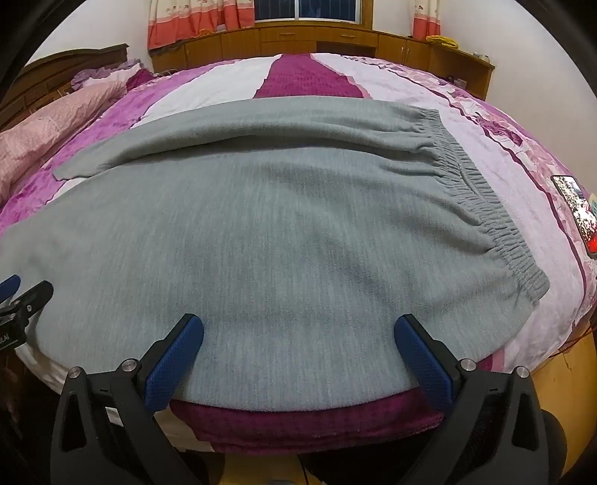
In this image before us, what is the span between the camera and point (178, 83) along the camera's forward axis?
58.1 centimetres

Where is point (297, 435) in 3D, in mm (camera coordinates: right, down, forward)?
(0, 76, 71)

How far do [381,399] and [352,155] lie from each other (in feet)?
0.525

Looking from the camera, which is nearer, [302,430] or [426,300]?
[302,430]

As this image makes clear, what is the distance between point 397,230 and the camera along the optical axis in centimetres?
11.6

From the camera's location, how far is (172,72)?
1.340 metres

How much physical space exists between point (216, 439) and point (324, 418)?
1.97 inches

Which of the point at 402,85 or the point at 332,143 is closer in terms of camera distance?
the point at 332,143

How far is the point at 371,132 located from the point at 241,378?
0.219m

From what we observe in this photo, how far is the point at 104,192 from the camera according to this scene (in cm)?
15.5

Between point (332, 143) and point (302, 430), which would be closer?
point (302, 430)

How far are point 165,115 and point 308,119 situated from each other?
320 mm

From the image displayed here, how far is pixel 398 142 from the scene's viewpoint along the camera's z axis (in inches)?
6.73

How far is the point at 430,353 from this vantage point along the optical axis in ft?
0.226

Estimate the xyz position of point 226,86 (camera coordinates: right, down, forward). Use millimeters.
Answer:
(-157, -359, 395)

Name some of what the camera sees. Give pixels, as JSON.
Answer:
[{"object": "phone", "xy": [578, 215]}]

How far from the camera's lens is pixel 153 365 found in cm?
6.1

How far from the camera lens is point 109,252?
117 millimetres
